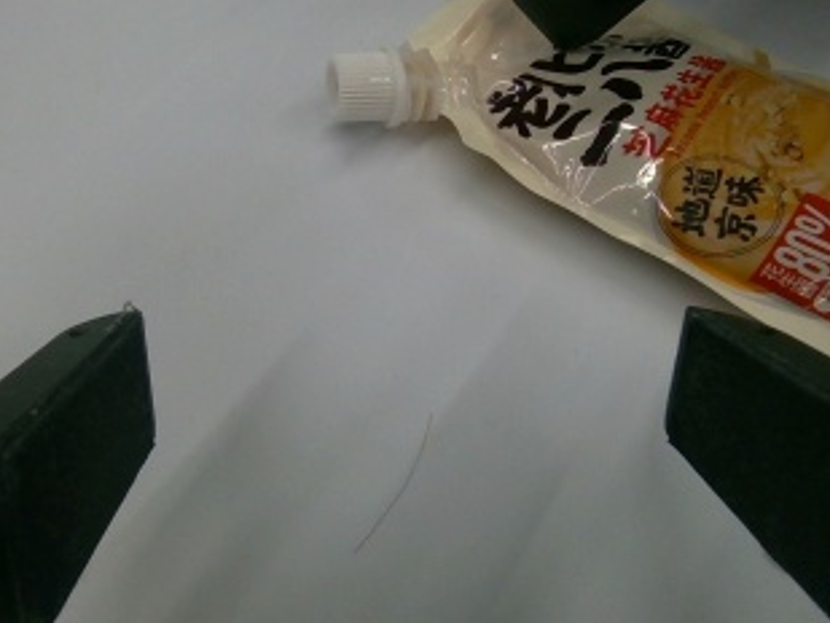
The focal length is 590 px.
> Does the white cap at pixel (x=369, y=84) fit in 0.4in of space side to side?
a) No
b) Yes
a
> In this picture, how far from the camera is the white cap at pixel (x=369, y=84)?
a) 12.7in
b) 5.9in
b
